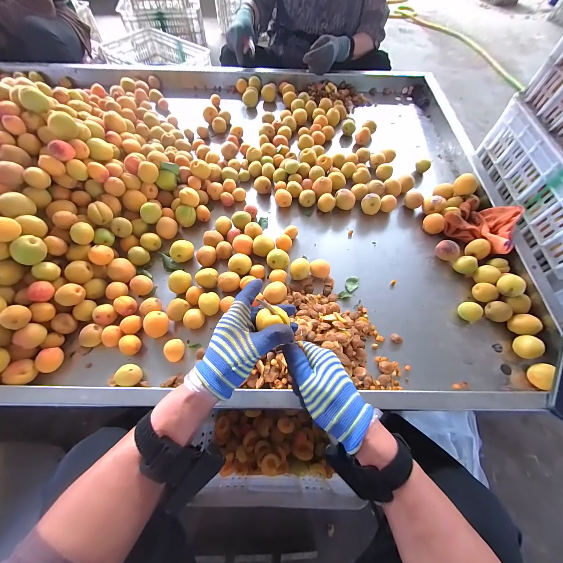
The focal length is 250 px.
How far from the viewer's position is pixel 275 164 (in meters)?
0.694

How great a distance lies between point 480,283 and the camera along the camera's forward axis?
1.651 ft

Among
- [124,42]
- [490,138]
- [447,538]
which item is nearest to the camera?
[447,538]

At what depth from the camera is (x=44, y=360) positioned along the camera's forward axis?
416 mm

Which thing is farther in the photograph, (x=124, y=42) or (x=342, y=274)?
(x=124, y=42)

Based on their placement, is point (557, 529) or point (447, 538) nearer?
point (447, 538)

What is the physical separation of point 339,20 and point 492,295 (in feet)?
3.391

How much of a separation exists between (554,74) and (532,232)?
1.134 ft

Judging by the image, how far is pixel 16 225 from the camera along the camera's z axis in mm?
400

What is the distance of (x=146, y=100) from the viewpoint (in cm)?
79.0

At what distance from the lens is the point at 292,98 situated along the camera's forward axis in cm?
78.3

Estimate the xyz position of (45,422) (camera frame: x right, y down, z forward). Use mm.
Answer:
(-669, 400, 708)

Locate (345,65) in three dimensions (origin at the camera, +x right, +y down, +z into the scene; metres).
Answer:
(0.230, -0.773, 0.893)

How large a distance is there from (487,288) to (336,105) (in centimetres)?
68.3

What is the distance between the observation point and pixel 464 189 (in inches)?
23.82

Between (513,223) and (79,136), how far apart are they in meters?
0.902

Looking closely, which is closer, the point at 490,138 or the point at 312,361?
the point at 312,361

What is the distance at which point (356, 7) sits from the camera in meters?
0.849

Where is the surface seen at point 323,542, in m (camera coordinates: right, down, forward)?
(0.102, 0.634, 0.607)

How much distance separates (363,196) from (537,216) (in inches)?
15.36

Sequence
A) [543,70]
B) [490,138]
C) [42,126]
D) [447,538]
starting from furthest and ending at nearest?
[490,138] → [543,70] → [42,126] → [447,538]

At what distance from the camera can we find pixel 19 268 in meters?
0.422

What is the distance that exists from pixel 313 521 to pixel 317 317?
0.565 m
